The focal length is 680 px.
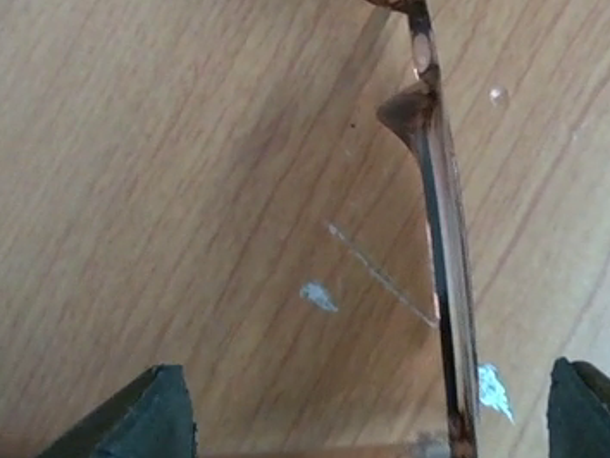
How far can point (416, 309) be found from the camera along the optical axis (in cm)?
13.6

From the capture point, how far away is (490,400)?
13.6 centimetres

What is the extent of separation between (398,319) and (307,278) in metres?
0.020

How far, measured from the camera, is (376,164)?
0.135 m

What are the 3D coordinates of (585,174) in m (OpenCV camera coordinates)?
(0.057, -0.011, 0.133)

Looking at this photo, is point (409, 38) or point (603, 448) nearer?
point (603, 448)

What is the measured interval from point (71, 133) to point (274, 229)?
0.045 m

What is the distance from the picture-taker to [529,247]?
13.4 cm

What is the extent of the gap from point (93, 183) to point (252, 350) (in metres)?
0.046

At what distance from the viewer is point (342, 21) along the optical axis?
134mm

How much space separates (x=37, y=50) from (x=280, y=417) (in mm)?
88

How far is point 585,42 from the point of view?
13.1 cm

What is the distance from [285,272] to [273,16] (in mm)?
52

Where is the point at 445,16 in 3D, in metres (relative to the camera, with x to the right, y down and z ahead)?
(0.029, -0.043, 0.133)

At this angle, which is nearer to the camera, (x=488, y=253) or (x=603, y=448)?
(x=603, y=448)

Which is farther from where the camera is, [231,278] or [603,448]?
[231,278]

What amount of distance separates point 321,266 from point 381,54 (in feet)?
0.146

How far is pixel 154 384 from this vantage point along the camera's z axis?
0.289 ft

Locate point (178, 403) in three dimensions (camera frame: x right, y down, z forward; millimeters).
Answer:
(-17, 23, 95)

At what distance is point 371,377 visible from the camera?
13.7 centimetres

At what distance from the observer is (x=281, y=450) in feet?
0.454
